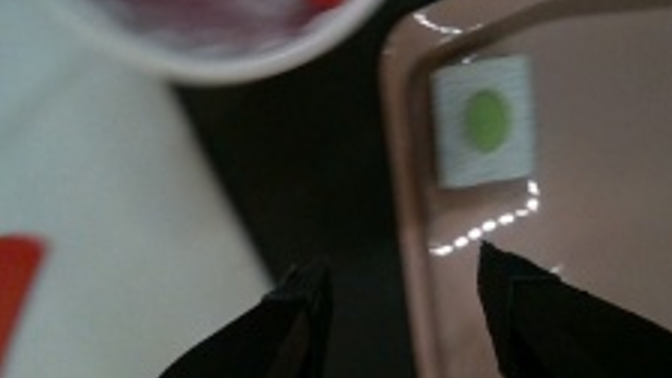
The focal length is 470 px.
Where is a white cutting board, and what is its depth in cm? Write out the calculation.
Position in the image: (148, 256)
Edge pixels: (37, 282), (268, 282)
Size in the image = 268 − 37 = 231 px
Real size ≈ 12.5 cm
Depth = focal length × real size ÷ size in the image = 470 × 12.5 ÷ 231 = 25.4 cm
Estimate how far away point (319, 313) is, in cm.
12.7
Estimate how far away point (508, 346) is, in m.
0.124
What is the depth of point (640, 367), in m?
0.079
